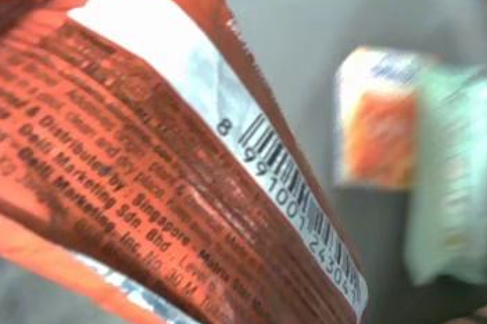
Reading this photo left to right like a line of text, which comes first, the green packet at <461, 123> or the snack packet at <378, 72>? the snack packet
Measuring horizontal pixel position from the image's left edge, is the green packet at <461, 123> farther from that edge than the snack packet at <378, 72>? yes
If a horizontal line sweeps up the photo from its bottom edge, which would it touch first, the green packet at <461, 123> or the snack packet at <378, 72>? the green packet
